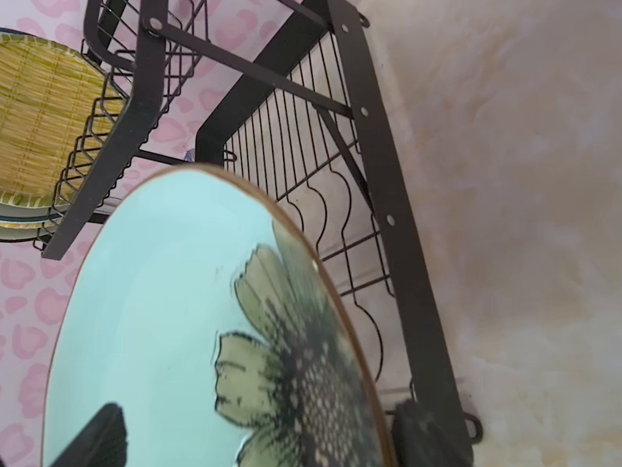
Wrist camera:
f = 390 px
what depth is the surface at (306, 425) at
[cm] Answer in JSON.
=> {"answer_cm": 11.9}
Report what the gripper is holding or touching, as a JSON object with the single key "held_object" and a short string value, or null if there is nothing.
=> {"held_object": "pale blue plate with a flower design"}
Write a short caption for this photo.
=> A floral plate beside a black wire rack
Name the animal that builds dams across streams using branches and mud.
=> The beaver
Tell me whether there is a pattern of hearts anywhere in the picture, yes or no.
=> Yes, pink hearts
